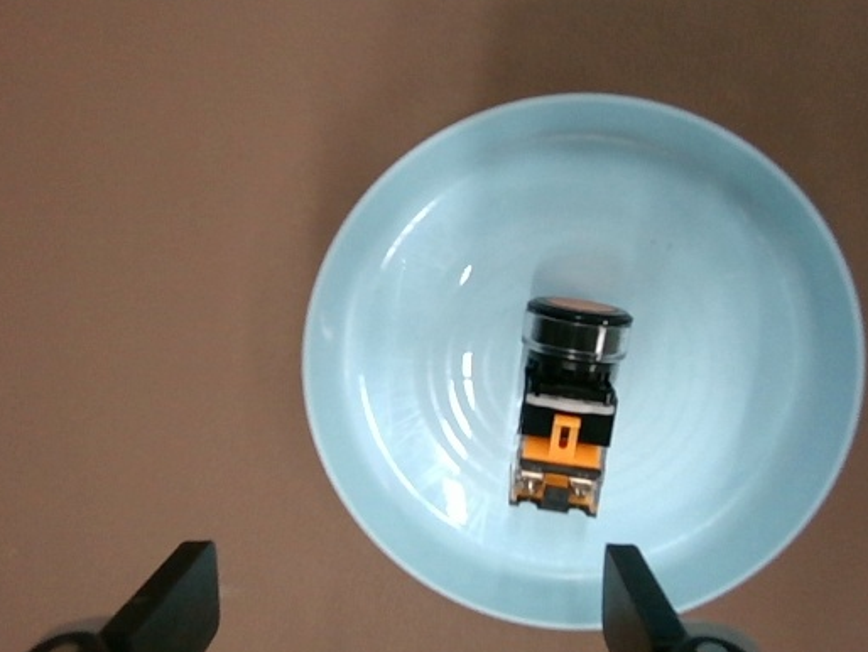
How much left-right adjustment before the fingers are lined up with the plate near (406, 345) (mm)? Answer: 7 millimetres to the left
How much left-right adjustment before the fingers are lined up with the switch (mm)? Answer: 47 millimetres to the right
Compute the up-down displacement of the switch from the gripper's pointing axis in the gripper's frame. Report lengths in mm. Answer: 34 millimetres up
State the up/down offset of the plate from the gripper's pointing line in the gripper's frame. Report lengths in mm. Answer: 51 millimetres up
